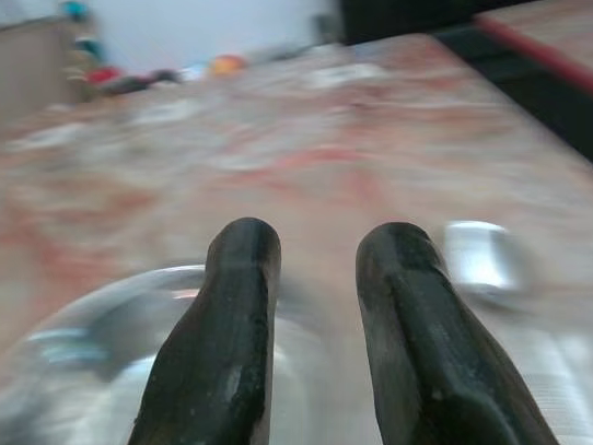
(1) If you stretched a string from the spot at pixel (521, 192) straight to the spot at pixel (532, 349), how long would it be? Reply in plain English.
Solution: They're about 14.4 cm apart.
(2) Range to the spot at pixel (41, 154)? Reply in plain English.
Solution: Close to 72.7 cm.
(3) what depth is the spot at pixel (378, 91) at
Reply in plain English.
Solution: Its depth is about 57.0 cm.
